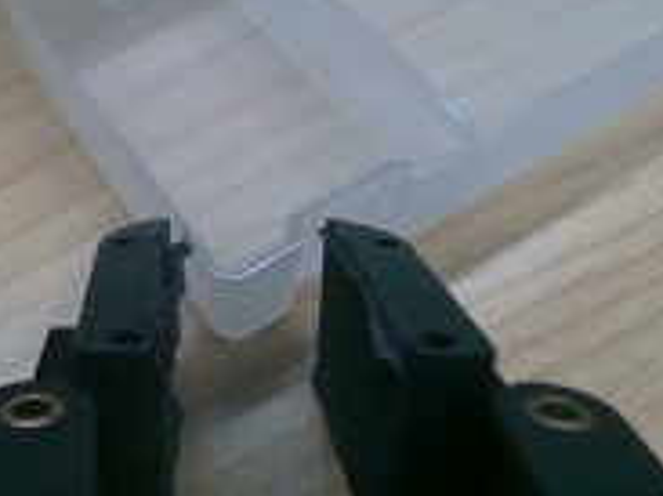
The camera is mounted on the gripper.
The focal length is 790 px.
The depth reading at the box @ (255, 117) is 0.135 m.
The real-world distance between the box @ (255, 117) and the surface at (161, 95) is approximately 0.017 m.
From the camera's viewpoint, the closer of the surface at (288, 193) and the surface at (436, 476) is the surface at (436, 476).
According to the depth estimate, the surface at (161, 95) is 0.136 m from the camera.
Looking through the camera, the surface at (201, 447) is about 0.105 m away.
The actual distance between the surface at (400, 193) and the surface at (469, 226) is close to 0.017 m.
